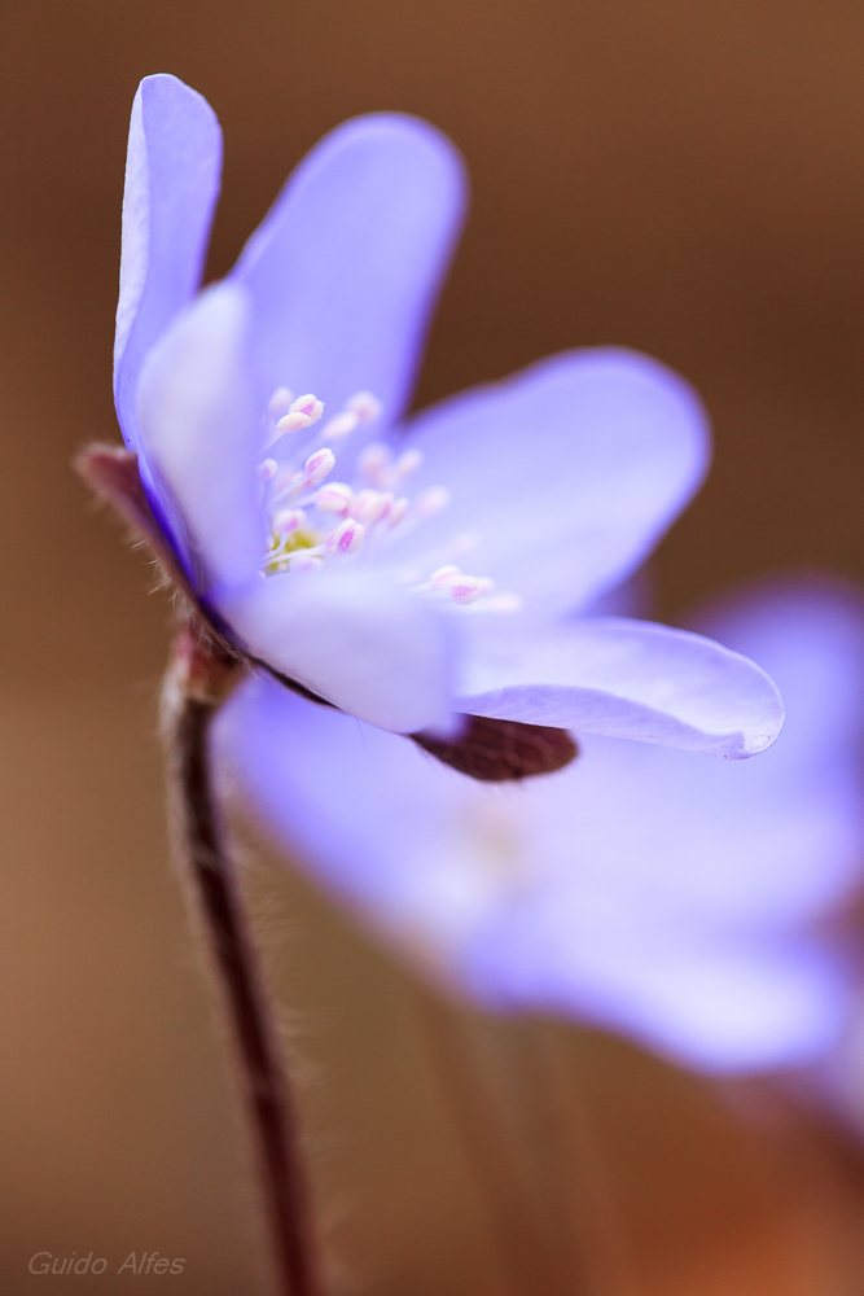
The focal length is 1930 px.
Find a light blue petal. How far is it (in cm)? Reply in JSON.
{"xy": [161, 224], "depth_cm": 5.4}
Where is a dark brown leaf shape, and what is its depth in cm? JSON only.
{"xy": [503, 749], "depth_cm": 5.6}
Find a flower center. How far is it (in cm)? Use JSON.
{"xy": [352, 504], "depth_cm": 6.3}
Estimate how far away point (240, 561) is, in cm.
5.3
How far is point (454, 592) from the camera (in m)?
0.06
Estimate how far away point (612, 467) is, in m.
0.07
